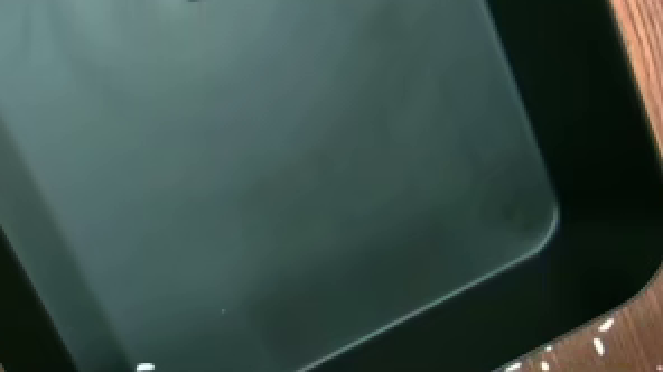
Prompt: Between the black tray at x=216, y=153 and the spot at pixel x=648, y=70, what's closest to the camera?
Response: black tray at x=216, y=153

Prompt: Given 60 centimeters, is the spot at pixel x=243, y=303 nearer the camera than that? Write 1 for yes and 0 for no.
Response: 1

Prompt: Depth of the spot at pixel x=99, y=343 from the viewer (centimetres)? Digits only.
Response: 21.6

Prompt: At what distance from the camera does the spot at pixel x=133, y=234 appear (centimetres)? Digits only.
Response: 21.7

